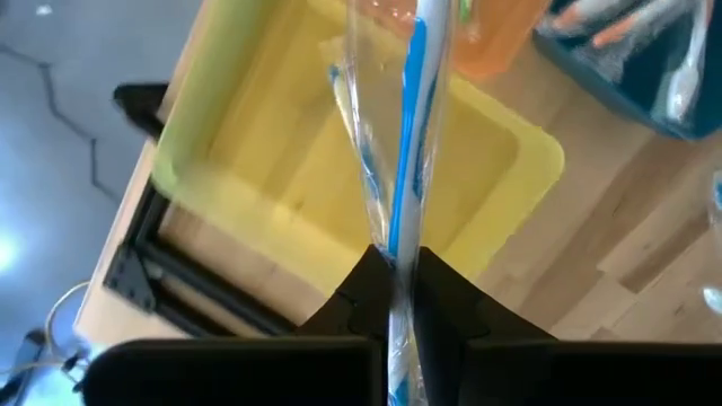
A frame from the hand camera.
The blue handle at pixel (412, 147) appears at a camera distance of 88 millimeters.
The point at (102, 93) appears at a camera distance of 1267 millimeters.
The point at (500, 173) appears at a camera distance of 304 millimeters.
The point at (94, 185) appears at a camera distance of 1389 millimeters.
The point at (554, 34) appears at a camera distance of 211 millimeters.
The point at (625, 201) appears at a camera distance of 297 millimeters.
